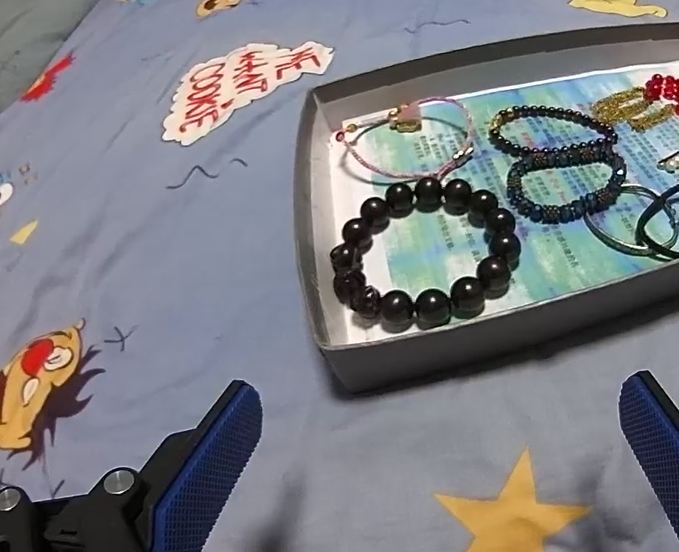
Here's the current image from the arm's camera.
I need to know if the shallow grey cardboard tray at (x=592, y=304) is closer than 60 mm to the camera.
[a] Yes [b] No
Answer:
[b] No
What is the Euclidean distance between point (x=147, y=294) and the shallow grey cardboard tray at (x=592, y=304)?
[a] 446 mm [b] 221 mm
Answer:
[b] 221 mm
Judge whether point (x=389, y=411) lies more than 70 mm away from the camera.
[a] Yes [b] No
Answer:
[a] Yes
